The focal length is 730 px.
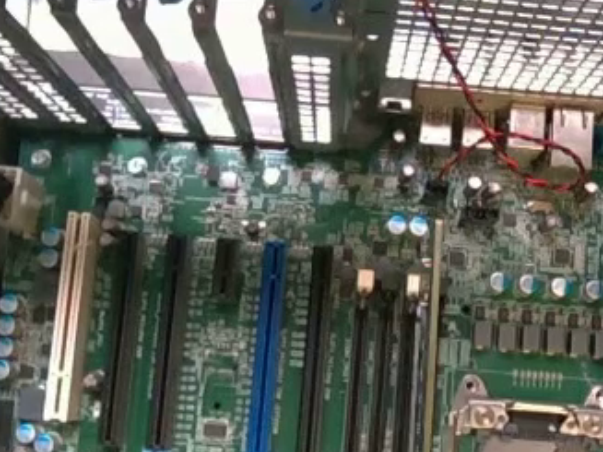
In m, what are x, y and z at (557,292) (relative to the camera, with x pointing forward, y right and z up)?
(0.300, 0.109, -0.028)

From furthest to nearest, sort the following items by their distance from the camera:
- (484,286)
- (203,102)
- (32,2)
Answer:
1. (484,286)
2. (203,102)
3. (32,2)

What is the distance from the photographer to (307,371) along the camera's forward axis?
0.297 m

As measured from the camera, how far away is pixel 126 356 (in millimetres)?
305

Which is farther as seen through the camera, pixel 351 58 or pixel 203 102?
pixel 203 102

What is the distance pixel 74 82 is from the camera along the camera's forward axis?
27.9cm

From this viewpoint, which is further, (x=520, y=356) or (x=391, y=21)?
(x=520, y=356)

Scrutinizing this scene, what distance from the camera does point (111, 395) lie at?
299mm

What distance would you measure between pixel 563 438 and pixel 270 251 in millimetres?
147

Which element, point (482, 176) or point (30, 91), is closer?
point (30, 91)

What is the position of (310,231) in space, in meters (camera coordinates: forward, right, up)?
(0.319, 0.004, -0.003)

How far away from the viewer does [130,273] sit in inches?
12.06

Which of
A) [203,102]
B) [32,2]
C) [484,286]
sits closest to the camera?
[32,2]

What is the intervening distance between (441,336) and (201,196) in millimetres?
121

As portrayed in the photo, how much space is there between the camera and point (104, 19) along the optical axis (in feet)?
0.761

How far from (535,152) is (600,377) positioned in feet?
0.330

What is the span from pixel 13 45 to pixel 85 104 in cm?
5.1

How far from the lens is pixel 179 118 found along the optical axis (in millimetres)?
303

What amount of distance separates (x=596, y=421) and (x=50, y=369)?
22.7 centimetres

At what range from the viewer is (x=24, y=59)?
0.260 meters

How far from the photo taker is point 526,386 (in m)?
0.300

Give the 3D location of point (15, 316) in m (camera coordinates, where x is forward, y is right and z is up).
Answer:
(0.311, -0.120, -0.038)
